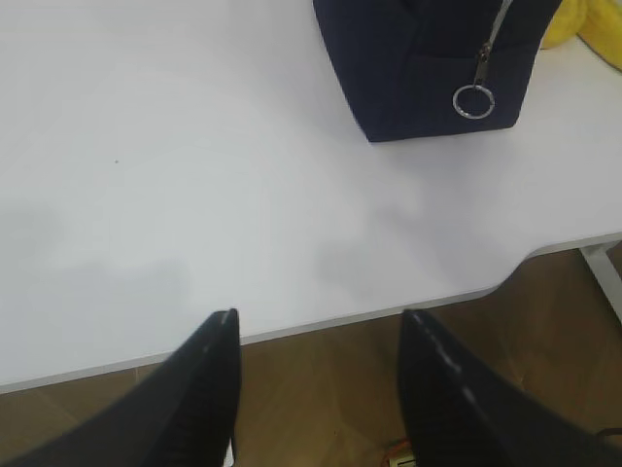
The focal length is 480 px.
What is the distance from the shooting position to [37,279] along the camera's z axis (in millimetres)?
331

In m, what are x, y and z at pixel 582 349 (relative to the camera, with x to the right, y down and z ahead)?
(0.616, 0.300, 1.097)

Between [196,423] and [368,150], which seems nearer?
[196,423]

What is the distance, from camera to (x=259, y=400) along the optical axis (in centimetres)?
99.2

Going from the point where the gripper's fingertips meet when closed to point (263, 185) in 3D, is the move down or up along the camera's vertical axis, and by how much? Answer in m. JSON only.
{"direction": "up", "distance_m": 0.062}

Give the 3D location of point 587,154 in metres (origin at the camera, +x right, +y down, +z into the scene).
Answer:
(0.244, -0.056, 0.427)

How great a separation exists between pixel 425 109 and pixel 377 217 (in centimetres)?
9.4

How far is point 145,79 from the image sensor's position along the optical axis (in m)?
0.438

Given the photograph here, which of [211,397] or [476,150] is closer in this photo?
[211,397]

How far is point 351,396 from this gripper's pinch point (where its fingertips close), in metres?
0.957

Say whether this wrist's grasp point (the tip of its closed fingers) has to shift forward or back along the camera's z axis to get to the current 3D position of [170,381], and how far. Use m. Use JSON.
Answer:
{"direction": "back", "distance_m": 0.036}

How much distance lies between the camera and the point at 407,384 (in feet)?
0.359

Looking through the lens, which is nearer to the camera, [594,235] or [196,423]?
[196,423]

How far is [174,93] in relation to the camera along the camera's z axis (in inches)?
17.04

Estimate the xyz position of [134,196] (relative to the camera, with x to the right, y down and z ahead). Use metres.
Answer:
(-0.137, -0.017, 0.372)

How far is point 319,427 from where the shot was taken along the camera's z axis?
3.203ft

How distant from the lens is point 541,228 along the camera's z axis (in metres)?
0.383

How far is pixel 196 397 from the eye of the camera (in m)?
0.082

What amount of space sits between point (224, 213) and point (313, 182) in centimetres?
7.7

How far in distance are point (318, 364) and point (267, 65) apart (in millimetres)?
740

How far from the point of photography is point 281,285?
0.344 metres

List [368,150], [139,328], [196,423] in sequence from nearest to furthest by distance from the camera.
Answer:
[196,423] < [139,328] < [368,150]

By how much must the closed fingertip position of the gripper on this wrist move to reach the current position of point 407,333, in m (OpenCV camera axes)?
(0.019, -0.009, -0.012)

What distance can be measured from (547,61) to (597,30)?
6.3 cm

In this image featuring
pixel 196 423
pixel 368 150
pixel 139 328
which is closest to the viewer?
pixel 196 423

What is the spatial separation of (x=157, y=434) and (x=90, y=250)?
30.9 centimetres

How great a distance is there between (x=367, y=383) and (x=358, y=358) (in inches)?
2.19
